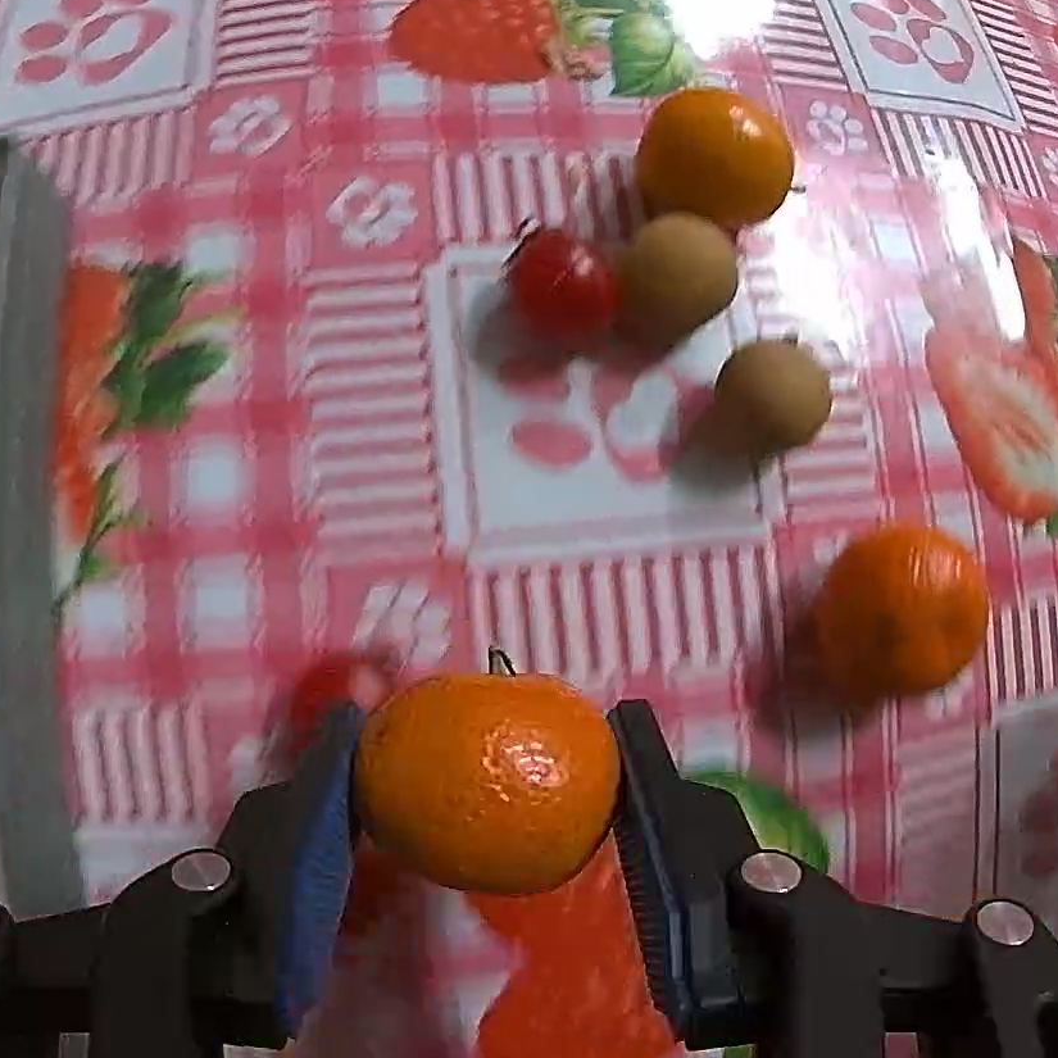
Judging by depth from the camera, is the tangerine closer or farther than the cherry tomato at pixel (559,278)? -> closer
Estimate the width of the tangerine: is it above 70 mm? (Y/N) -> N
Image-space vertical direction needed to move the tangerine onto the cherry tomato at pixel (559,278): up or down? -> up
